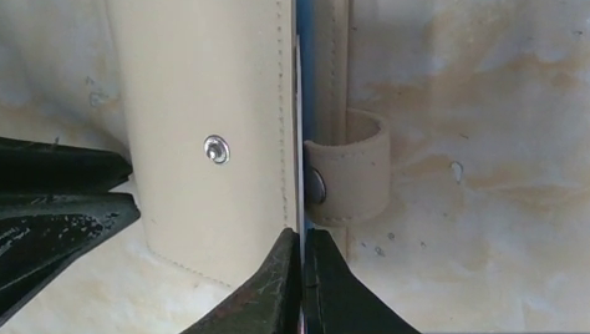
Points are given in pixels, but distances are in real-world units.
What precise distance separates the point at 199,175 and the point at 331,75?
5.2 cm

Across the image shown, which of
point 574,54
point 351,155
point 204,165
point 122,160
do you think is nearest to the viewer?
point 574,54

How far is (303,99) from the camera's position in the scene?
0.15 meters

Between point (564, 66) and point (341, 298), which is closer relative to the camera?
point (341, 298)

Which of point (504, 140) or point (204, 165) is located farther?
point (204, 165)

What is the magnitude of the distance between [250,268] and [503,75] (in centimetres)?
9.5

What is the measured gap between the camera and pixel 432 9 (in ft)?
0.44

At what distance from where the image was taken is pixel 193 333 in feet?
0.26

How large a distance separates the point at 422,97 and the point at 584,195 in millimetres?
48

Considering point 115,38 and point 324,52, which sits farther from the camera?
point 115,38

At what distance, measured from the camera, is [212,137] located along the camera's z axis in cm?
16.0

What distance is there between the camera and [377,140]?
14.3 cm

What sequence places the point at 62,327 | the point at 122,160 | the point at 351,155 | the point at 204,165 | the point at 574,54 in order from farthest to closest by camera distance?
the point at 62,327, the point at 122,160, the point at 204,165, the point at 351,155, the point at 574,54

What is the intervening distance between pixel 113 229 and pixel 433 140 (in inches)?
4.67

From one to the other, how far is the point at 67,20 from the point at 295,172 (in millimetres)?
114

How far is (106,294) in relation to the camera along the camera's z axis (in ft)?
0.86

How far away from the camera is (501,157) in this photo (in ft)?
0.46

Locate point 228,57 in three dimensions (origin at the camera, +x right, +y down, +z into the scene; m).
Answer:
(-0.018, -0.029, 0.146)

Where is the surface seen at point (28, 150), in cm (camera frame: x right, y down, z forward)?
(-9.3, -0.6, 19.2)

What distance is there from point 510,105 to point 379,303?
0.07m

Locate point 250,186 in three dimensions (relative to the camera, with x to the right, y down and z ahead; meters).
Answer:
(-0.013, 0.006, 0.159)

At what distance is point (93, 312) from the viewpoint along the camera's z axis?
0.28m

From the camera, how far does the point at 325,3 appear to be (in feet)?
0.47
